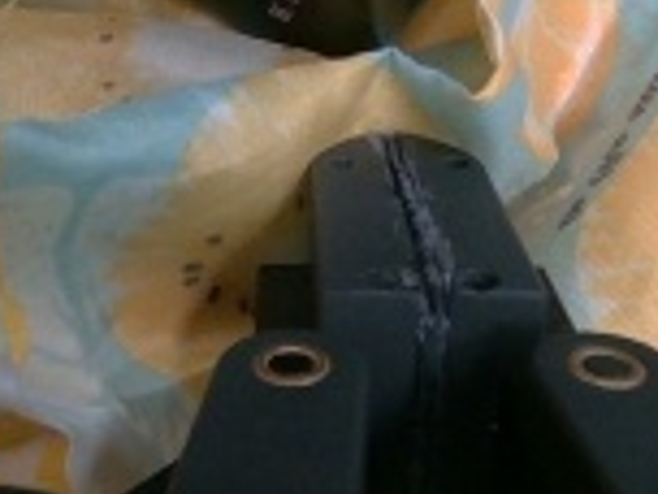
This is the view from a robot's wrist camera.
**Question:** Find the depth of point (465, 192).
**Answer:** 9.0 cm

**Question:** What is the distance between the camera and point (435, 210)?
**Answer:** 8.7 cm

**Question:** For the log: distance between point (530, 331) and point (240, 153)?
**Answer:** 3.1 cm

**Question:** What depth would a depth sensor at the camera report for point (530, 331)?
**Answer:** 7.8 cm

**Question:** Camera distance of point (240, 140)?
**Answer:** 8.7 cm

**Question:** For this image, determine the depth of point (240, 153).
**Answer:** 8.7 cm

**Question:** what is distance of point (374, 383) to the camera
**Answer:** 7.9 cm

